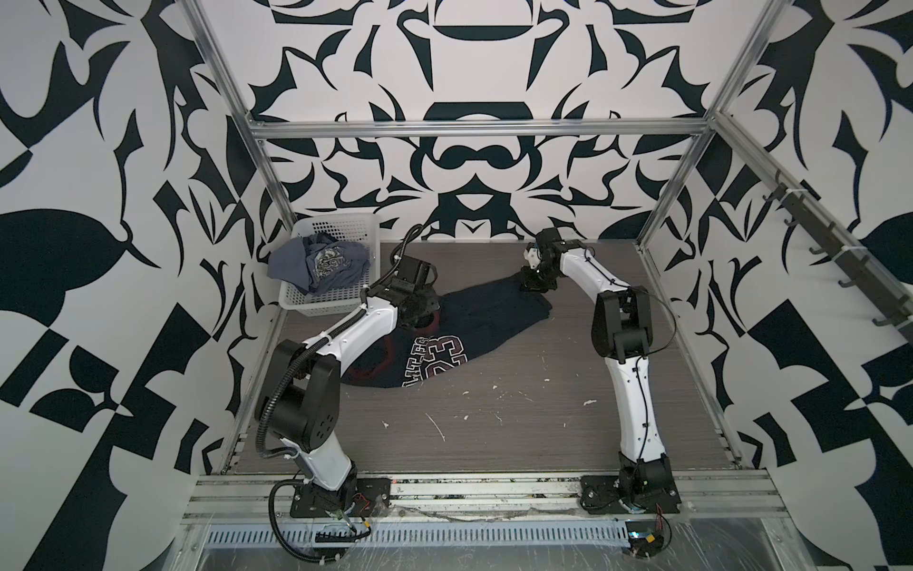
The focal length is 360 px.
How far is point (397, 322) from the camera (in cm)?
66.6
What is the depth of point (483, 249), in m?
1.245
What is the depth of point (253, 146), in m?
0.973
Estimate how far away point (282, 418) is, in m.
0.461
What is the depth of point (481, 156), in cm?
102.9
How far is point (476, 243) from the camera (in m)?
1.279
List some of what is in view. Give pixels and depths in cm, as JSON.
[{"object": "navy tank top red trim", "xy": [423, 348], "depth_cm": 92.2}, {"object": "aluminium frame enclosure", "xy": [261, 128], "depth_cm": 94.1}, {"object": "grey blue printed tank top", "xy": [321, 263], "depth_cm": 107.1}, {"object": "white plastic laundry basket", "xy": [364, 230], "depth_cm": 120.2}]
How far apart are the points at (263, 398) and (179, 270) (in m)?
0.439
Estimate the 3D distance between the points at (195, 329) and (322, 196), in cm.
53.3
